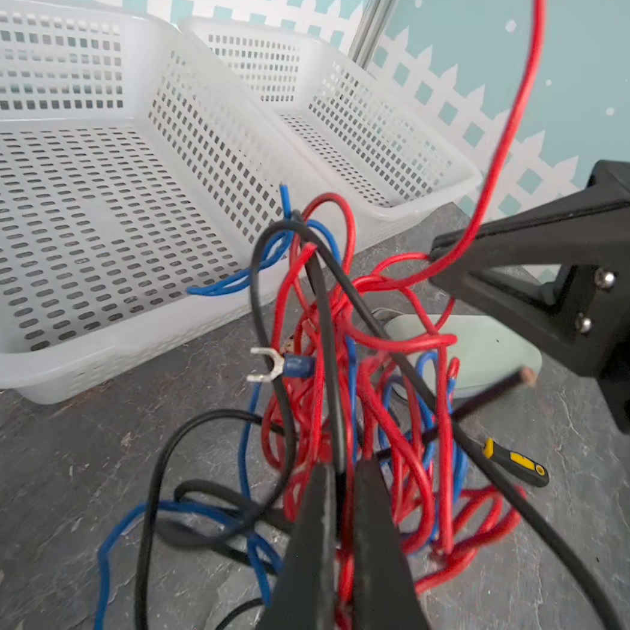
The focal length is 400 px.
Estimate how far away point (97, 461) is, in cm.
24.0
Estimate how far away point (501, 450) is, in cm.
35.8
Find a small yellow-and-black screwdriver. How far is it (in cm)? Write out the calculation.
Location: (516, 462)
Endpoints: (484, 447), (549, 482)
Size in pixels = √((549 - 484)² + (482 - 447)²) = 74 px
Physical size ≈ 6.2 cm
Distance from the camera = focal length × physical size / size in pixels = 400 × 6.2 / 74 = 33.5 cm
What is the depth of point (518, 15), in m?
0.602
